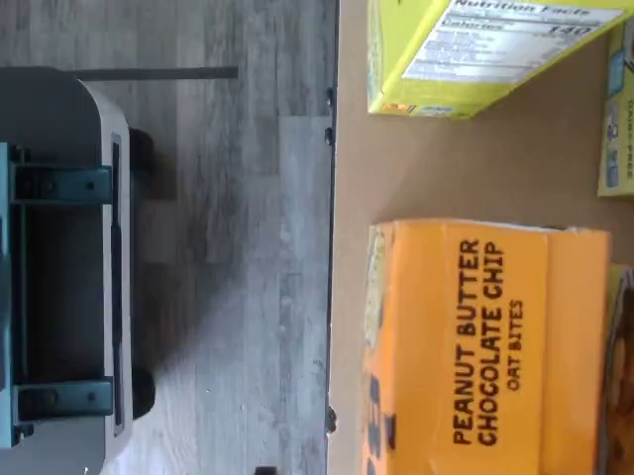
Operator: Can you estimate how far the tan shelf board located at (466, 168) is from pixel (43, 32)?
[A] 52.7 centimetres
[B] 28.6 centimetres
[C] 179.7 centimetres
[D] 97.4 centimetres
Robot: [D] 97.4 centimetres
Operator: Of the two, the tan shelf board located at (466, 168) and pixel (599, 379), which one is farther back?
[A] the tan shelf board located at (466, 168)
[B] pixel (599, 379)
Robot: [A] the tan shelf board located at (466, 168)
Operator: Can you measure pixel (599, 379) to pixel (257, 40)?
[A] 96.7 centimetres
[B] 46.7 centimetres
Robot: [A] 96.7 centimetres
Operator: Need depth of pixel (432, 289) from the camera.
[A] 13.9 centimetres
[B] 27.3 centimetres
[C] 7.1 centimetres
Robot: [A] 13.9 centimetres
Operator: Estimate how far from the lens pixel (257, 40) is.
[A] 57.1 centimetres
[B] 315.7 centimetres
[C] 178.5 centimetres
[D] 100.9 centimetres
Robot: [D] 100.9 centimetres
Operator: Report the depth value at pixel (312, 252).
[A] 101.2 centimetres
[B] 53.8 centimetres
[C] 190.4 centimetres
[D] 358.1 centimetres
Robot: [A] 101.2 centimetres
